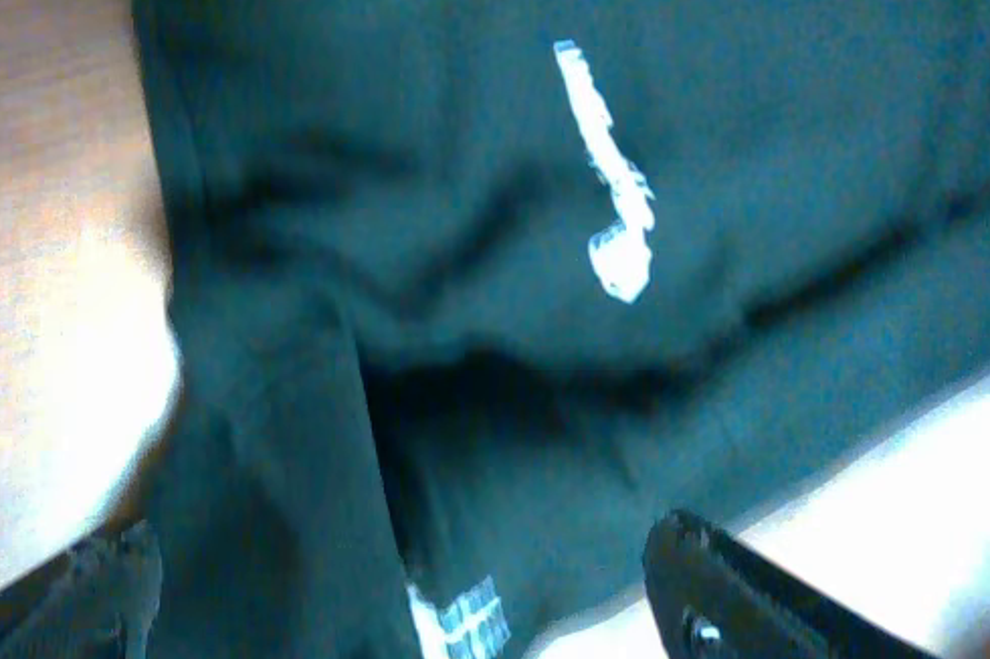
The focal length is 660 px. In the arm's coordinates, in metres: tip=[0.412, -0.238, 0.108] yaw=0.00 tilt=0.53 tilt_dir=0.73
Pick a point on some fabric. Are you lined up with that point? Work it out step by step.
Fabric: at (605, 199)
Spot straight below the gripper: (258, 391)
Offset right in the picture ~ 0.126 m
Offset up in the picture ~ 0.059 m
Picture right, in the arm's axes = (cos(yaw), sin(yaw)) = (cos(0.00), sin(0.00)) = (1.000, 0.000)
Picture up, in the arm's axes = (-sin(yaw), cos(yaw)) = (0.000, 1.000)
Move = offset right * picture right + offset up * picture up = 0.126 * (1.000, 0.000) + 0.059 * (0.000, 1.000) = (0.126, 0.059) m
Target = tip + move = (0.412, -0.238) + (0.126, 0.059) = (0.538, -0.179) m
Length of the move = sqrt(0.126**2 + 0.059**2) = 0.139 m
Lined up (within 0.02 m)? 0.139 >= 0.02, so no
